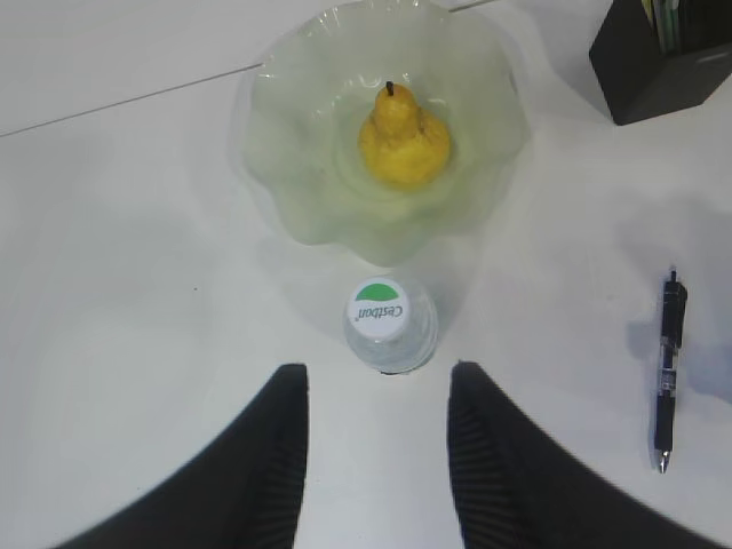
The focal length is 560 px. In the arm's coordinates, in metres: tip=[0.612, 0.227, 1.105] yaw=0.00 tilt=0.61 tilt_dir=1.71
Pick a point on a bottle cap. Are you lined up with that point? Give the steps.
Bottle cap: pixel (380, 302)
Spot straight below the gripper: (412, 396)
Error right in the picture ≈ -0.011 m
Error up in the picture ≈ 0.045 m
Picture right, in the arm's axes = (cos(yaw), sin(yaw)) = (cos(0.00), sin(0.00)) = (1.000, 0.000)
Picture up, in the arm's axes = (-sin(yaw), cos(yaw)) = (0.000, 1.000)
Move = error right · picture right + error up · picture up = -0.011 · (1.000, 0.000) + 0.045 · (0.000, 1.000) = (-0.011, 0.045) m
Goal = tip + move = (0.612, 0.227) + (-0.011, 0.045) = (0.601, 0.272) m
Length of the move = √((-0.011)² + 0.045²) = 0.046 m
Lined up (within 0.02 m)? 0.046 ≥ 0.02, so no
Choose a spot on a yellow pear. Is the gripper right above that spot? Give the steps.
Yellow pear: pixel (403, 137)
Spot straight below the gripper: (412, 396)
Error right in the picture ≈ -0.002 m
Error up in the picture ≈ 0.184 m
Picture right, in the arm's axes = (cos(yaw), sin(yaw)) = (cos(0.00), sin(0.00)) = (1.000, 0.000)
Picture up, in the arm's axes = (-sin(yaw), cos(yaw)) = (0.000, 1.000)
Move = error right · picture right + error up · picture up = -0.002 · (1.000, 0.000) + 0.184 · (0.000, 1.000) = (-0.002, 0.184) m
Goal = tip + move = (0.612, 0.227) + (-0.002, 0.184) = (0.610, 0.411) m
Length of the move = √((-0.002)² + 0.184²) = 0.184 m
Lined up (within 0.02 m)? 0.184 ≥ 0.02, so no
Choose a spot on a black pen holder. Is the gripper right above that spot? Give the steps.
Black pen holder: pixel (646, 82)
Spot straight below the gripper: (412, 396)
Error right in the picture ≈ 0.171 m
Error up in the picture ≈ 0.219 m
Picture right, in the arm's axes = (cos(yaw), sin(yaw)) = (cos(0.00), sin(0.00)) = (1.000, 0.000)
Picture up, in the arm's axes = (-sin(yaw), cos(yaw)) = (0.000, 1.000)
Move = error right · picture right + error up · picture up = 0.171 · (1.000, 0.000) + 0.219 · (0.000, 1.000) = (0.171, 0.219) m
Goal = tip + move = (0.612, 0.227) + (0.171, 0.219) = (0.783, 0.446) m
Length of the move = √(0.171² + 0.219²) = 0.278 m
Lined up (within 0.02 m)? 0.278 ≥ 0.02, so no
